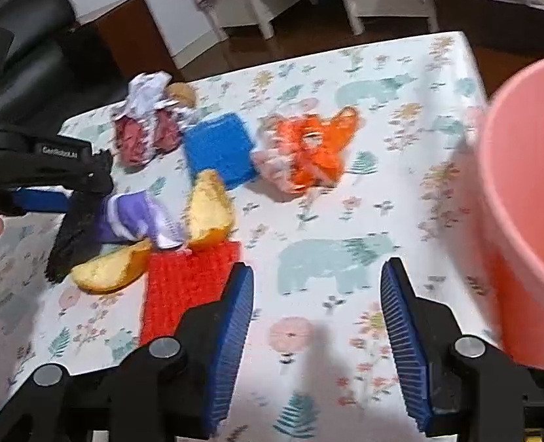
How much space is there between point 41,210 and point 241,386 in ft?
0.690

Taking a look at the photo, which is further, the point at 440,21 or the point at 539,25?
the point at 440,21

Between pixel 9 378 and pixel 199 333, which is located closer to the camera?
pixel 199 333

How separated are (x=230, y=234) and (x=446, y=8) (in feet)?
4.155

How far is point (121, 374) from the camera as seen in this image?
74mm

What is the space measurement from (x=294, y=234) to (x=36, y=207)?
201 mm

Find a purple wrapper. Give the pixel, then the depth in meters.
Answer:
(137, 217), 0.260 meters

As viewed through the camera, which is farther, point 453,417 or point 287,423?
point 287,423

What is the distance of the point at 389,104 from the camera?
0.295 m

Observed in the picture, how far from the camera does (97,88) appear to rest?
1.186 meters

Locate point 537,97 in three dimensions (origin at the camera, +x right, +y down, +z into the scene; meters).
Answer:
(0.165, -0.073, 0.203)

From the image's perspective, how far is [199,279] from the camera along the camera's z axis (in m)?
0.232

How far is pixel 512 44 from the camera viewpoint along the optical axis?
1.038m

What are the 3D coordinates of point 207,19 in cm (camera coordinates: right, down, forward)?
(-38.3, -109.7, 201.6)

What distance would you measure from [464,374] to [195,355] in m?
0.057

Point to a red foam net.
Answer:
[182,286]

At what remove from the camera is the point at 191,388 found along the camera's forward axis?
0.249ft

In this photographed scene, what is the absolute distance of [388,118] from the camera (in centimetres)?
28.5

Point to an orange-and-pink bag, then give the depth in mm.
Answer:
[307,155], 245 mm

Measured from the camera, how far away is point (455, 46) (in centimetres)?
30.1
